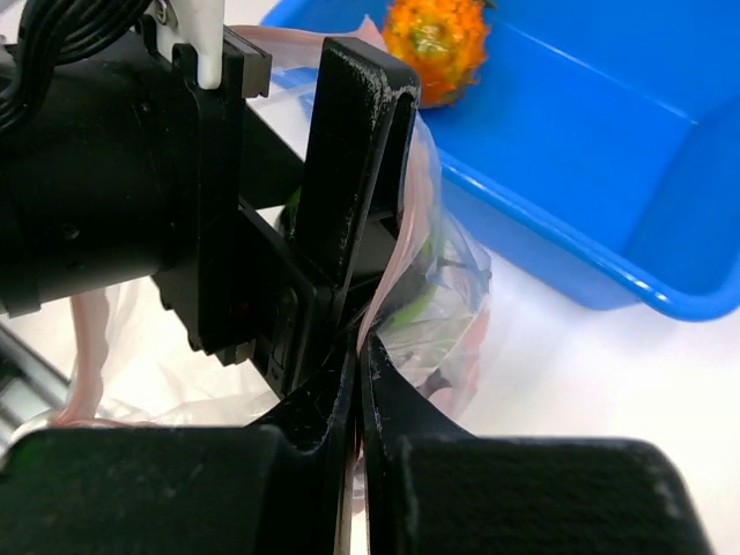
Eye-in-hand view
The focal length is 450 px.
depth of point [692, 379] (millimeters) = 388
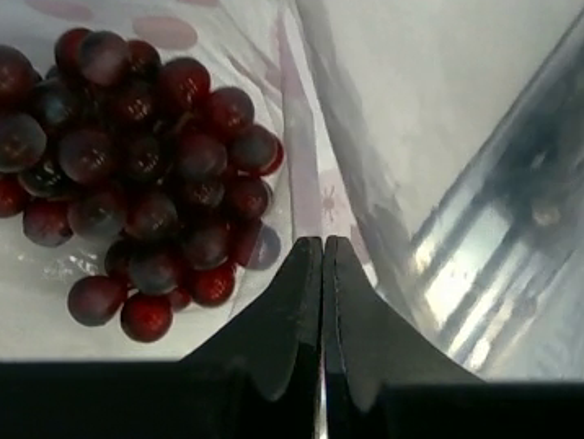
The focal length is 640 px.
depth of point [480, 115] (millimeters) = 346
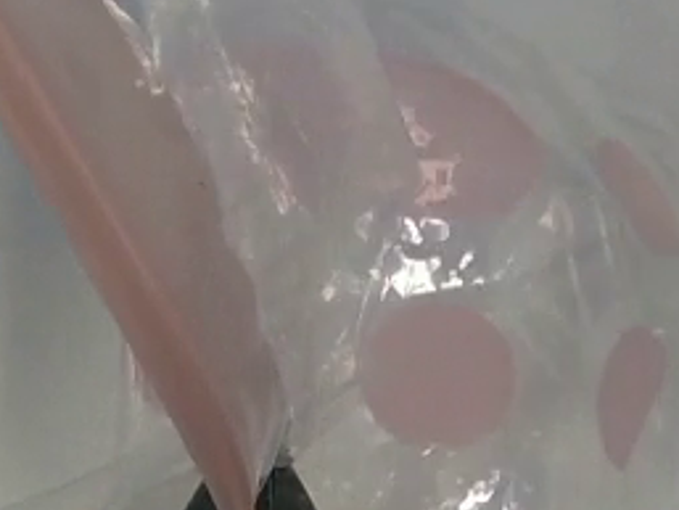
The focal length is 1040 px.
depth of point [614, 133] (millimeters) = 321
